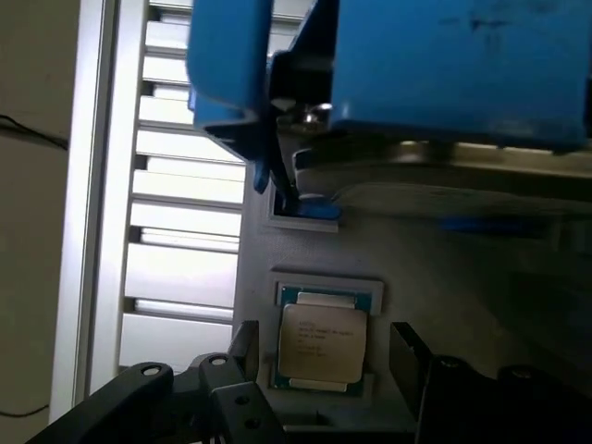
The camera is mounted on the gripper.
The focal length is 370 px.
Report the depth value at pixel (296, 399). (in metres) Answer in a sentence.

In camera coordinates, pixel (296, 399) has a depth of 0.187 m.

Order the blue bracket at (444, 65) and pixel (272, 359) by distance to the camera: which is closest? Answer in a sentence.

Of the blue bracket at (444, 65) and pixel (272, 359), the camera is closer to the blue bracket at (444, 65).

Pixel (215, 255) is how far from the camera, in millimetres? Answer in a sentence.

In camera coordinates, pixel (215, 255) has a depth of 196 mm.

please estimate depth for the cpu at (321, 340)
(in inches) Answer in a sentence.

Looking through the camera, the cpu at (321, 340) is about 6.9 in away.

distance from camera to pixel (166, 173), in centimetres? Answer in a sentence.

Pixel (166, 173) is at a depth of 19.6 cm.

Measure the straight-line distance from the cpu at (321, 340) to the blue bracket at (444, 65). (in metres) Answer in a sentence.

A straight line from the cpu at (321, 340) to the blue bracket at (444, 65) would be 0.158 m long.

